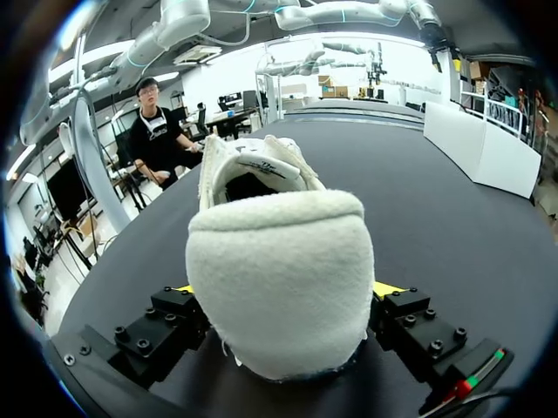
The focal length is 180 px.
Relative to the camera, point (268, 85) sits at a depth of 1634 mm.
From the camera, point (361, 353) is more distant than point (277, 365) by 46 mm.
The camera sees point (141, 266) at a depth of 175 mm.
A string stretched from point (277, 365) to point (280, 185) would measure 89 mm.
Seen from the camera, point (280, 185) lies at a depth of 104 mm.
